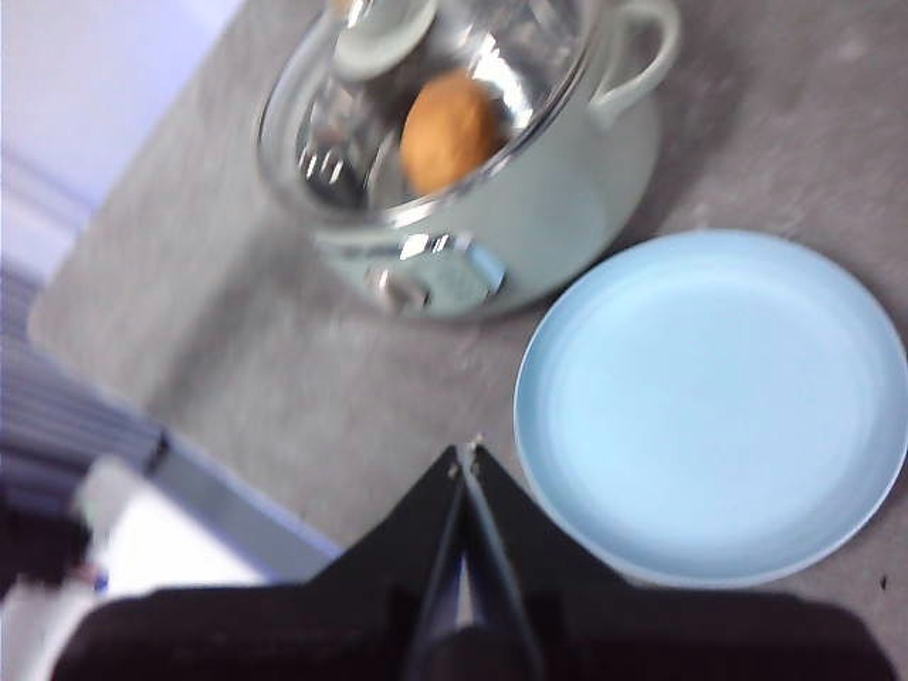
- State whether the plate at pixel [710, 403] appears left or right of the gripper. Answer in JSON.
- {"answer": "right"}
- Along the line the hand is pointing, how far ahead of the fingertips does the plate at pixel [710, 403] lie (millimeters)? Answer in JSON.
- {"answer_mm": 205}
